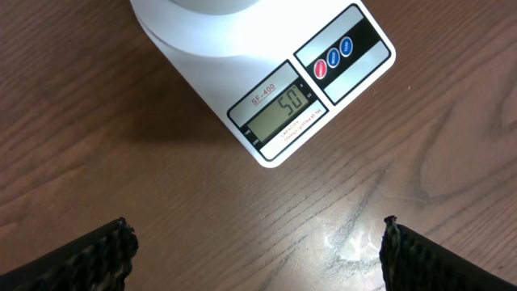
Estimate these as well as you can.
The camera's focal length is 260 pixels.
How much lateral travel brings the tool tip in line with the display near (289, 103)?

From here, 2.4 cm to the right.

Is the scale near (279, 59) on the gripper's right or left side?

My answer: right.

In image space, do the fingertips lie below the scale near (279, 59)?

Yes.

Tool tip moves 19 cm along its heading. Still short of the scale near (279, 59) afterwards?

no

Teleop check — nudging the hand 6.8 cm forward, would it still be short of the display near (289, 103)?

yes

